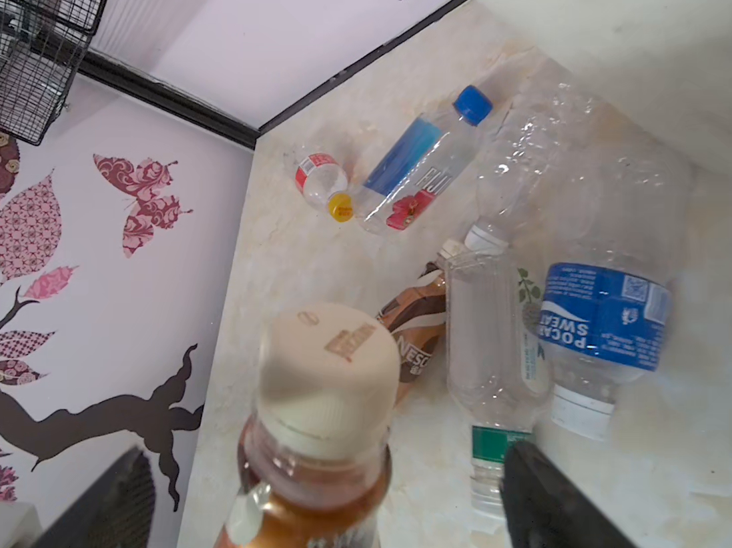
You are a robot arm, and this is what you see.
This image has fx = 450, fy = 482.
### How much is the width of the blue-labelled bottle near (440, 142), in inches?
2.6

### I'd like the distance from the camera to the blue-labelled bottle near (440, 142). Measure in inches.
16.8

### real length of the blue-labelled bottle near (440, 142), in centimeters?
16.9

